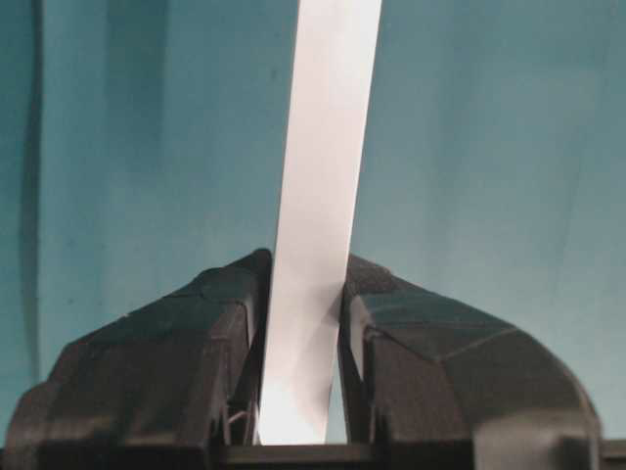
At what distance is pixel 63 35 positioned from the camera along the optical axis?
1.209 ft

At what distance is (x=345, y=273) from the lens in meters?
0.13

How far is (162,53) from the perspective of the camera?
14.71 inches

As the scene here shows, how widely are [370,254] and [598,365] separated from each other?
0.586 feet

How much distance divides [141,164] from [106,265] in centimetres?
7.1

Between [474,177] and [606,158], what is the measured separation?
85mm

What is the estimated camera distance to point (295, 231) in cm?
12.4

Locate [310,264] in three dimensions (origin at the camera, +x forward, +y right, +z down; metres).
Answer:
(0.126, 0.002, 0.007)

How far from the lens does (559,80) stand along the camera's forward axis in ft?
1.25

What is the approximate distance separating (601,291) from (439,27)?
20.5 centimetres

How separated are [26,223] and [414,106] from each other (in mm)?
255

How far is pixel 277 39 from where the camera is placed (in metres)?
0.37

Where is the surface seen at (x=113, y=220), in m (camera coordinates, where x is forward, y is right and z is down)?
(0.397, -0.120, -0.006)

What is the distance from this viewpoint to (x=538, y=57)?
37.9 cm

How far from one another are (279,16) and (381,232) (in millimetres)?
148

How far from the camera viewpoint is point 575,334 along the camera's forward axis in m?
0.42

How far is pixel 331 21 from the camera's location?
11.4 centimetres

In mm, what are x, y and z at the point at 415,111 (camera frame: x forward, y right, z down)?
(386, 70, -74)
